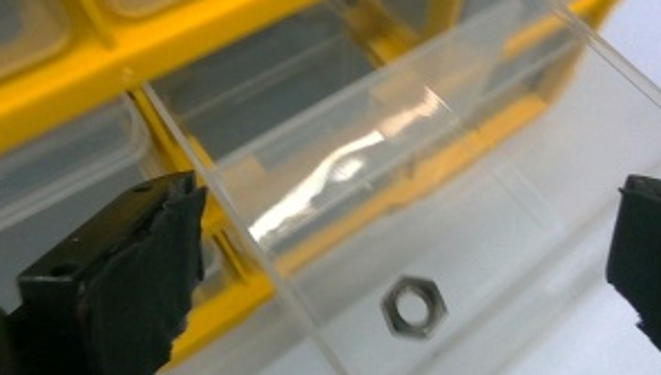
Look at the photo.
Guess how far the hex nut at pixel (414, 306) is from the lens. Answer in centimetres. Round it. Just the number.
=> 18
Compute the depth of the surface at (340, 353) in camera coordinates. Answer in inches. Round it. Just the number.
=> 11
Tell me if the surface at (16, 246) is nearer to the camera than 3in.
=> no
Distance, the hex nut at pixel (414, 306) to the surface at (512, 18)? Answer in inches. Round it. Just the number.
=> 4
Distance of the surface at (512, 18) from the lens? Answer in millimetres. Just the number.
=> 160
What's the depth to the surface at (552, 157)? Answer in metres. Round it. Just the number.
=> 0.34
